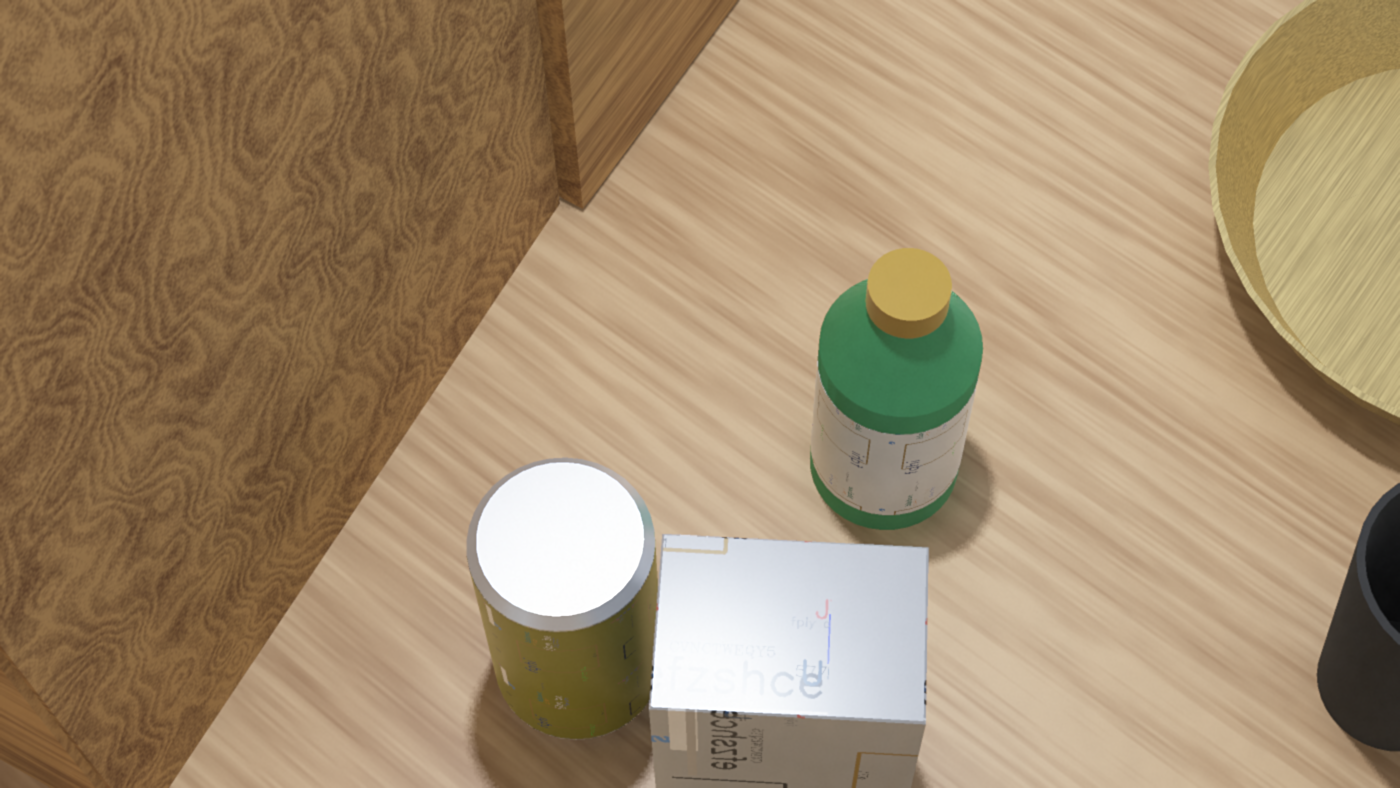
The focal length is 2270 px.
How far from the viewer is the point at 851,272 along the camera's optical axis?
38.56 inches

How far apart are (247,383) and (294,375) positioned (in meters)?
0.035

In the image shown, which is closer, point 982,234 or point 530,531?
point 530,531

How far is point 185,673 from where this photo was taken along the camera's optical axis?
84.1 cm

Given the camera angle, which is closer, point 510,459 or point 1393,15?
point 510,459

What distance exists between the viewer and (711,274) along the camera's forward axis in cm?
98.0

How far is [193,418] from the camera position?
2.470ft

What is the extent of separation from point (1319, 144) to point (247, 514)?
0.496 metres

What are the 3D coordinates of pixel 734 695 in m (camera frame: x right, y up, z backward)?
(0.011, -0.095, -0.716)

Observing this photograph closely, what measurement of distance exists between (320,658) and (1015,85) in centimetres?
40.1

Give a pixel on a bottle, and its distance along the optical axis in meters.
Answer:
[894,393], 0.828 meters

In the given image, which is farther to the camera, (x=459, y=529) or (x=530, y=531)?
(x=459, y=529)

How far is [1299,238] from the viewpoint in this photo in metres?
0.981

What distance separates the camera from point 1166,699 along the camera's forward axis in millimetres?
889

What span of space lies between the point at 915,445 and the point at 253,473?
0.245 metres

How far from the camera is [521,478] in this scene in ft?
2.625

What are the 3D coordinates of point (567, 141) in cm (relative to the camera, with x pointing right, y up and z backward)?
(-5.5, 10.6, -95.0)

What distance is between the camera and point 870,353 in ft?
2.705
